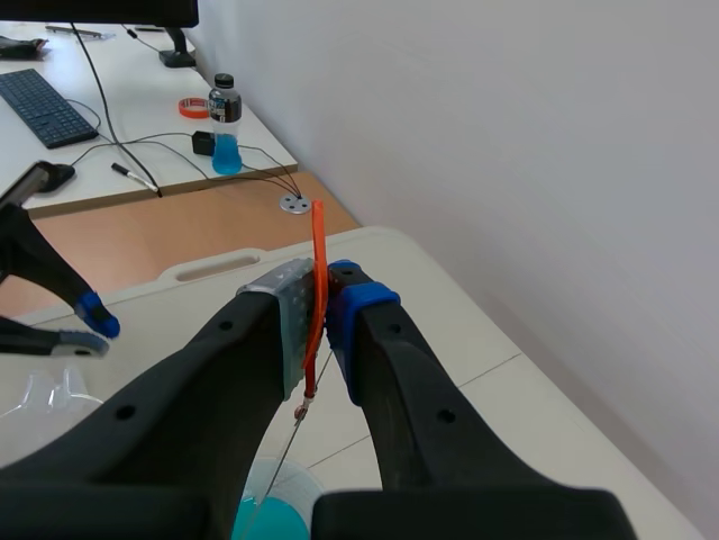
Q: What's the z-distance of the point at x=566, y=178 from the camera in cm?
A: 57.2
Q: Estimate how far from the lens the point at x=240, y=315 is. (Unit: cm)
A: 9.3
Q: I need to know if the point at x=492, y=18 is closer than 130 centimetres to the camera. True or false?
A: true
Q: What depth would a depth sensor at the camera report for the point at x=351, y=404 in cm?
A: 43.3
